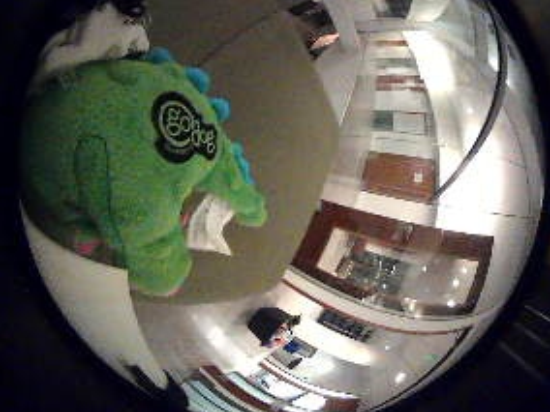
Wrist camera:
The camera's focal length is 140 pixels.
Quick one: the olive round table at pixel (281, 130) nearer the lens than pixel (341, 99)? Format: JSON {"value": true}
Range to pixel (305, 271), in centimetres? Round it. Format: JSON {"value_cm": 145}
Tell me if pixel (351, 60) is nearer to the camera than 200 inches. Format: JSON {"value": true}
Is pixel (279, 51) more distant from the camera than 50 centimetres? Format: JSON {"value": false}
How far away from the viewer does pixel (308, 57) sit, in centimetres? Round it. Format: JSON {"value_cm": 27}
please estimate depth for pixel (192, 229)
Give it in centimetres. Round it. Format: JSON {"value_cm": 21}
